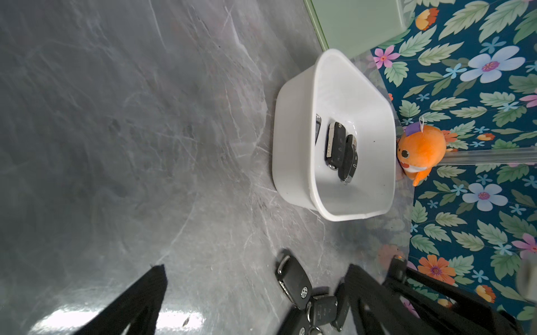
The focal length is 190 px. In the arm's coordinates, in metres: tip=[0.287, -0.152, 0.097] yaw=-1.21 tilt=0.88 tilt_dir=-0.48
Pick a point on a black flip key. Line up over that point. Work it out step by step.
Black flip key: at (291, 276)
Spot straight below the gripper: (193, 238)
Gap right in the picture ≈ 0.112 m
Gap up in the picture ≈ -0.058 m
Picture right, in the arm's axes = (cos(yaw), sin(yaw)) = (cos(-1.21), sin(-1.21)) = (0.353, -0.936)
Picture up, in the arm's axes = (-sin(yaw), cos(yaw)) = (0.936, 0.353)
Move = gap right × picture right + gap up × picture up = 0.112 × (0.353, -0.936) + (-0.058) × (0.936, 0.353) = (-0.015, -0.125) m
New position = tip + move = (0.287, -0.152) + (-0.015, -0.125) = (0.272, -0.277) m
Length of the move = √((-0.015)² + (-0.125)²) = 0.126 m
Lined up already (within 0.02 m)? 0.126 ≥ 0.02, so no
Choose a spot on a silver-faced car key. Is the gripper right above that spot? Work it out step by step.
Silver-faced car key: at (336, 129)
Spot straight below the gripper: (193, 238)
Gap right in the picture ≈ 0.207 m
Gap up in the picture ≈ 0.118 m
Picture right, in the arm's axes = (cos(yaw), sin(yaw)) = (cos(-1.21), sin(-1.21)) = (0.353, -0.936)
Picture up, in the arm's axes = (-sin(yaw), cos(yaw)) = (0.936, 0.353)
Move = gap right × picture right + gap up × picture up = 0.207 × (0.353, -0.936) + 0.118 × (0.936, 0.353) = (0.184, -0.152) m
New position = tip + move = (0.287, -0.152) + (0.184, -0.152) = (0.471, -0.304) m
Length of the move = √(0.184² + (-0.152)²) = 0.239 m
Lined up (within 0.02 m)? 0.239 ≥ 0.02, so no
